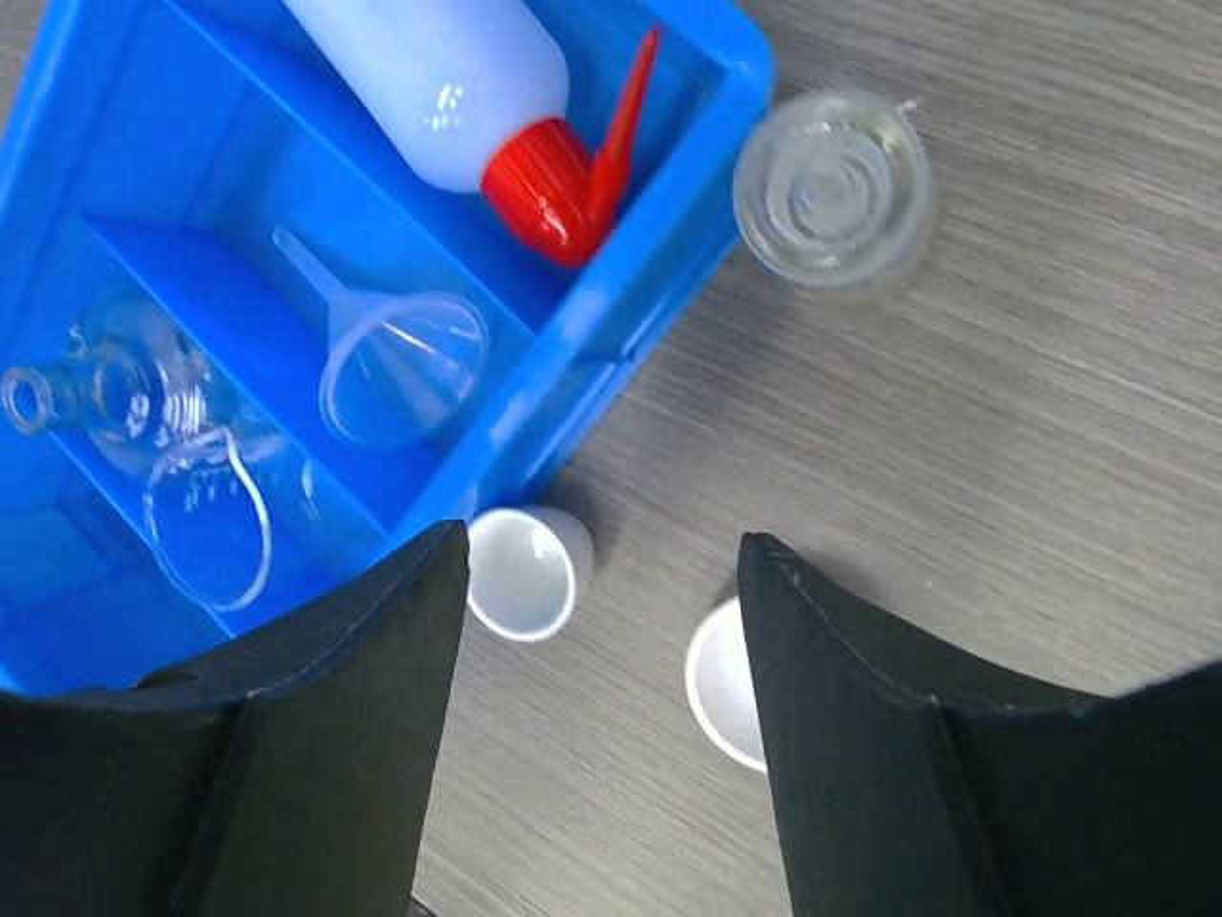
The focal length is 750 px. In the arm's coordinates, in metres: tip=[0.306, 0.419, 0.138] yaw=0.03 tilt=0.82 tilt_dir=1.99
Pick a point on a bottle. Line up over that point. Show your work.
Bottle: pixel (134, 383)
Spot straight below the gripper: (734, 471)
Gap right in the image ≈ -0.204 m
Gap up in the image ≈ 0.028 m
Image right, in the arm's axes = (cos(yaw), sin(yaw)) = (cos(0.03), sin(0.03)) = (1.000, 0.030)
Image up, in the arm's axes = (-sin(yaw), cos(yaw)) = (-0.030, 1.000)
Move = gap right × image right + gap up × image up = -0.204 × (1.000, 0.030) + 0.028 × (-0.030, 1.000) = (-0.205, 0.022) m
Target = tip + move = (0.306, 0.419) + (-0.205, 0.022) = (0.101, 0.441) m
Length of the move = √((-0.205)² + 0.022²) = 0.206 m
Lined up already (within 0.02 m)? 0.206 ≥ 0.02, so no
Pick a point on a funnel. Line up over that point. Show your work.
Funnel: pixel (409, 354)
Spot straight below the gripper: (734, 471)
Gap right in the image ≈ -0.110 m
Gap up in the image ≈ 0.039 m
Image right, in the arm's axes = (cos(yaw), sin(yaw)) = (cos(0.03), sin(0.03)) = (1.000, 0.030)
Image up, in the arm's axes = (-sin(yaw), cos(yaw)) = (-0.030, 1.000)
Move = gap right × image right + gap up × image up = -0.110 × (1.000, 0.030) + 0.039 × (-0.030, 1.000) = (-0.111, 0.036) m
Target = tip + move = (0.306, 0.419) + (-0.111, 0.036) = (0.195, 0.455) m
Length of the move = √((-0.111)² + 0.036²) = 0.117 m
Lined up already (within 0.02 m)? 0.117 ≥ 0.02, so no
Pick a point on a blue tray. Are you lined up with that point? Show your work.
Blue tray: pixel (180, 125)
Spot straight below the gripper: (734, 471)
Gap right in the image ≈ -0.197 m
Gap up in the image ≈ 0.122 m
Image right, in the arm's axes = (cos(yaw), sin(yaw)) = (cos(0.03), sin(0.03)) = (1.000, 0.030)
Image up, in the arm's axes = (-sin(yaw), cos(yaw)) = (-0.030, 1.000)
Move = gap right × image right + gap up × image up = -0.197 × (1.000, 0.030) + 0.122 × (-0.030, 1.000) = (-0.201, 0.116) m
Target = tip + move = (0.306, 0.419) + (-0.201, 0.116) = (0.105, 0.535) m
Length of the move = √((-0.201)² + 0.116²) = 0.232 m
Lined up (within 0.02 m)? 0.232 ≥ 0.02, so no
